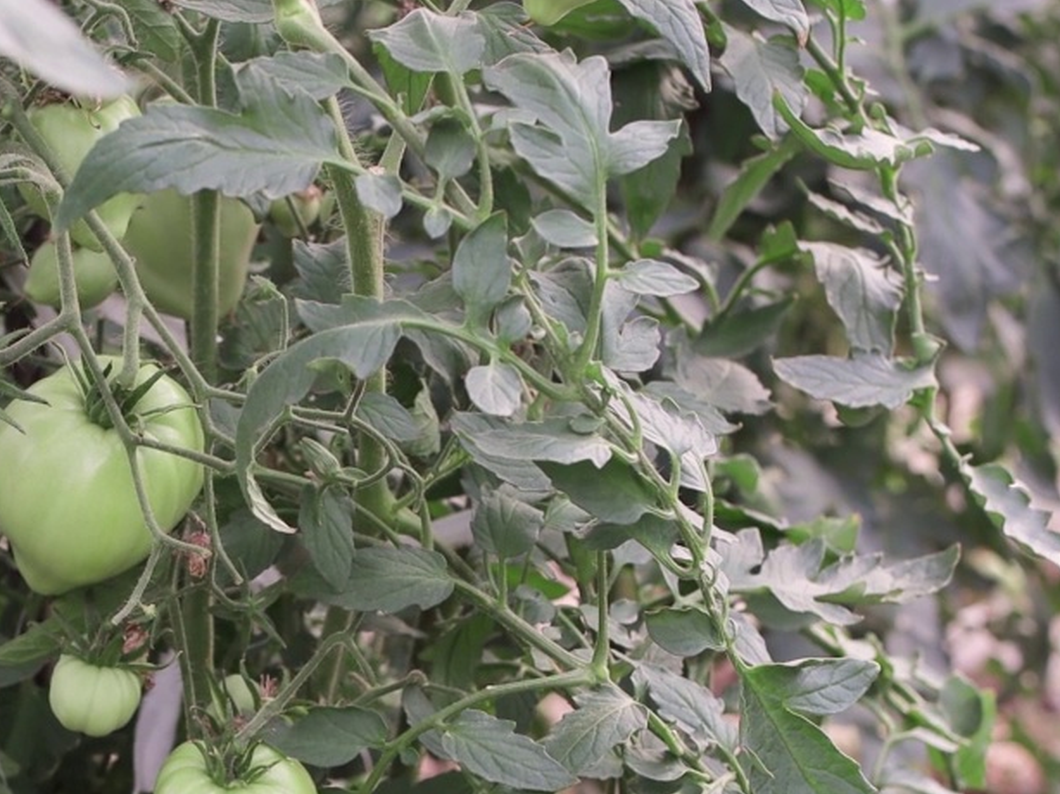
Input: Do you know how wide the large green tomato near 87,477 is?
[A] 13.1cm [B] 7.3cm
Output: B
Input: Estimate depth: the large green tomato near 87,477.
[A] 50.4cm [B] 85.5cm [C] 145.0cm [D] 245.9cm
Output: B
